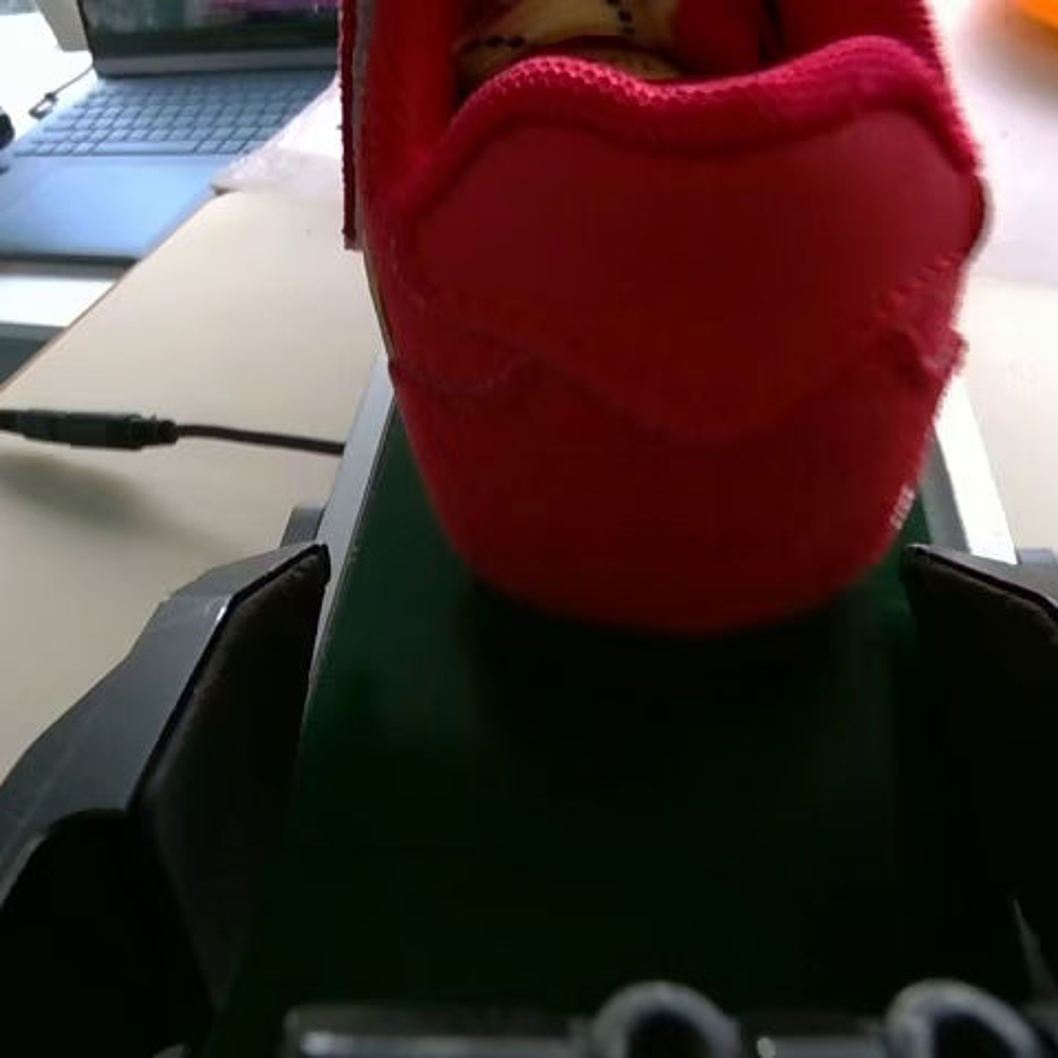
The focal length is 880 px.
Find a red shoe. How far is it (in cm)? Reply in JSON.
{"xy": [671, 296], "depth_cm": 6.5}
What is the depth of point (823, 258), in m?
0.063
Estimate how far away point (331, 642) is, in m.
0.107
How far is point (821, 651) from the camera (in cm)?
9.8
